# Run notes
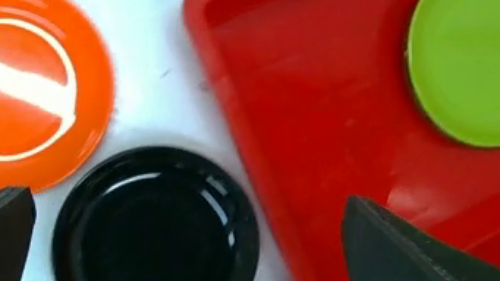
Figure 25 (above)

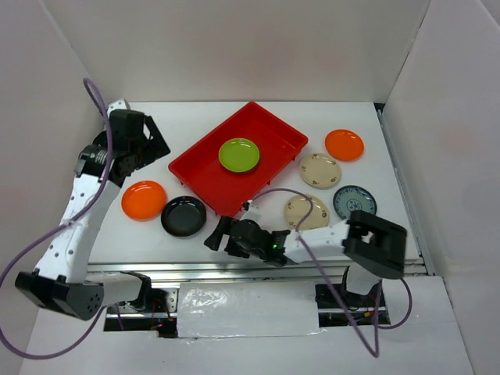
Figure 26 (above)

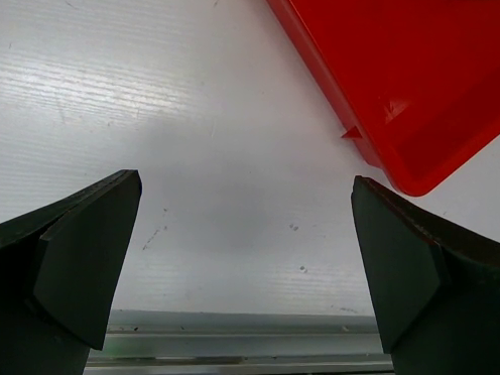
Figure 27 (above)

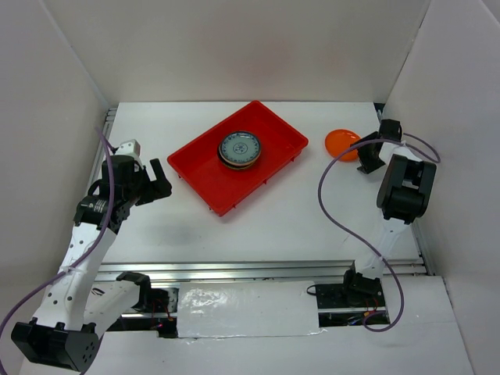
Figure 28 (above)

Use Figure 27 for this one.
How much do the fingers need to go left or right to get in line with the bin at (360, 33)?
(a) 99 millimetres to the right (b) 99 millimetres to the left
a
